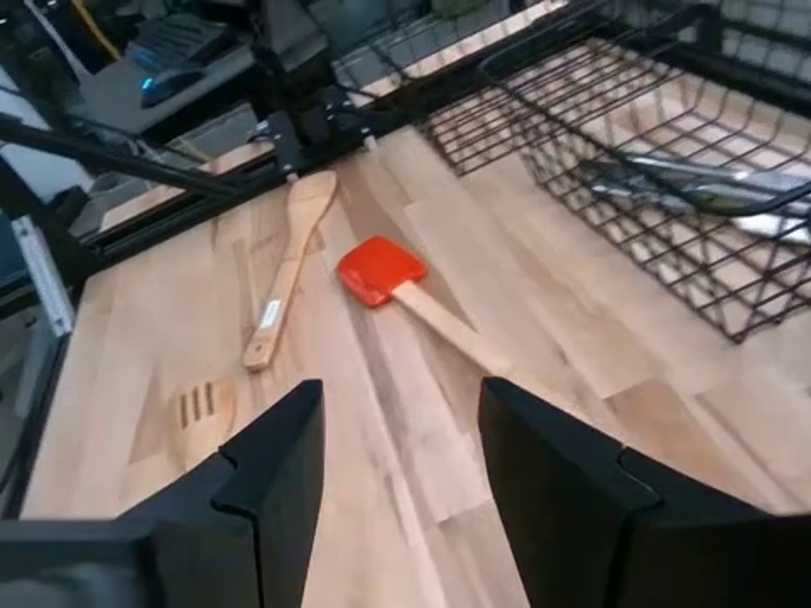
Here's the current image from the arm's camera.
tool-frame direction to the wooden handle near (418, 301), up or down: Down
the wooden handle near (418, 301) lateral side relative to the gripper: Right
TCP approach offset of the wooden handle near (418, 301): 32.8cm
